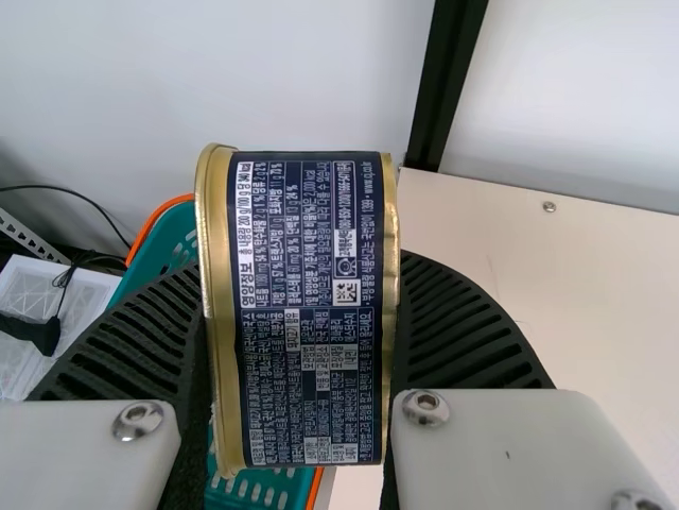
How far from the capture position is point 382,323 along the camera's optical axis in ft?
0.336

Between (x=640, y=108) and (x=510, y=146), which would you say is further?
(x=510, y=146)

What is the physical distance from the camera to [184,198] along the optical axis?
52.2 centimetres

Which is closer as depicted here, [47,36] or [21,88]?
[47,36]

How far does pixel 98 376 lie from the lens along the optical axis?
3.15 inches

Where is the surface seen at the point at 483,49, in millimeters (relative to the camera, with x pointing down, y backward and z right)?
(-192, -396, 138)

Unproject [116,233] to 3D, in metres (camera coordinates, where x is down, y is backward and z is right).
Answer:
(-0.038, -1.024, -0.557)

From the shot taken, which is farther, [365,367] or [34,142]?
[34,142]

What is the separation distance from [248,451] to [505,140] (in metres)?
0.474

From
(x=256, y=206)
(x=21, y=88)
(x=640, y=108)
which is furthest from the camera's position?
(x=21, y=88)

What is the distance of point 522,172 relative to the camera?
525 millimetres

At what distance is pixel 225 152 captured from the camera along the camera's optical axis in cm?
10.0

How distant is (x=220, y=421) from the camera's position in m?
0.105

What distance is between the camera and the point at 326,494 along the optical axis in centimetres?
35.2

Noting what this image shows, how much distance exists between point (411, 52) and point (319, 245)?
1.226ft

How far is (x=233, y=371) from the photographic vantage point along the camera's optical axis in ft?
0.338

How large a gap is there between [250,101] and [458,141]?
0.861 feet

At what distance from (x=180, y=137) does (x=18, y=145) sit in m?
0.375

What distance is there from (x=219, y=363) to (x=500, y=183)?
520mm

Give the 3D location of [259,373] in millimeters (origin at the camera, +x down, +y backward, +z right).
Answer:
(31, -104, -20)

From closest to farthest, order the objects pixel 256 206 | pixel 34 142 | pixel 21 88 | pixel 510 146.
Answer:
pixel 256 206 → pixel 510 146 → pixel 21 88 → pixel 34 142

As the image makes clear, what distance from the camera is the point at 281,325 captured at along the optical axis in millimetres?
101

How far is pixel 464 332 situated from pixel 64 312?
2.668 feet
